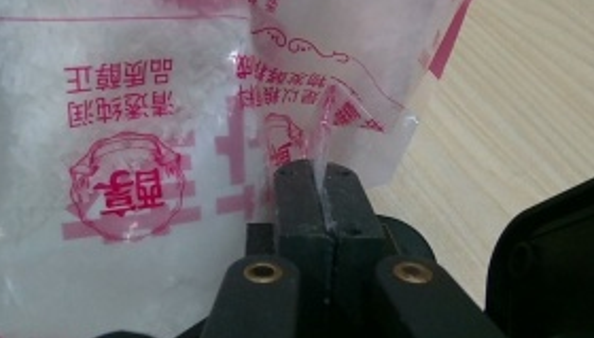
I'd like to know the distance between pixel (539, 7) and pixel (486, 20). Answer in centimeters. roughly 3.6 cm
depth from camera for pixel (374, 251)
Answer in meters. About 0.081 m from the camera.
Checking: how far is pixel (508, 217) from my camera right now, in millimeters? Maybe 236 mm.
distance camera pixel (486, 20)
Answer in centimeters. 28.9 cm from the camera.
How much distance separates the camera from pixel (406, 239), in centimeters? Roughly 12.9 cm from the viewpoint.
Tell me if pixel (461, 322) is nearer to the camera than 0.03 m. no
